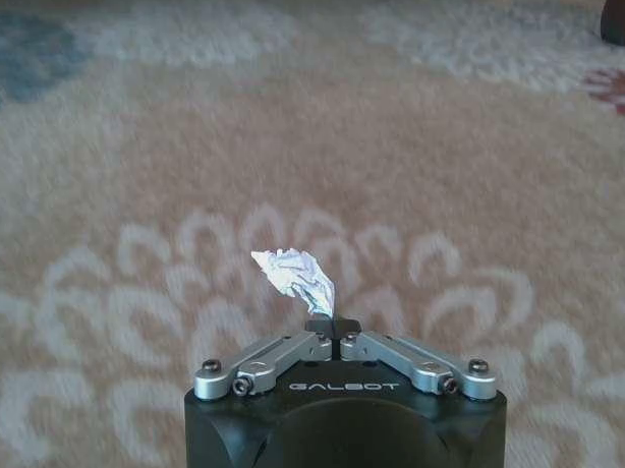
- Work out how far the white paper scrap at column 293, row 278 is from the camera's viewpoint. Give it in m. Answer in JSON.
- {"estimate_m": 0.224}
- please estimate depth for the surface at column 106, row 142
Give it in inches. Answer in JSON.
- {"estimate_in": 14.2}
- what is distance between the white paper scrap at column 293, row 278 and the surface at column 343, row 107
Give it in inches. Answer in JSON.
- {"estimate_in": 10.4}
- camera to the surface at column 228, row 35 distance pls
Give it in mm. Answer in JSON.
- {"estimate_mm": 559}
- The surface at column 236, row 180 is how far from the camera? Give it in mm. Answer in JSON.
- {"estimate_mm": 330}
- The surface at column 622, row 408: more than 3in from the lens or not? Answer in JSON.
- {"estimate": true}
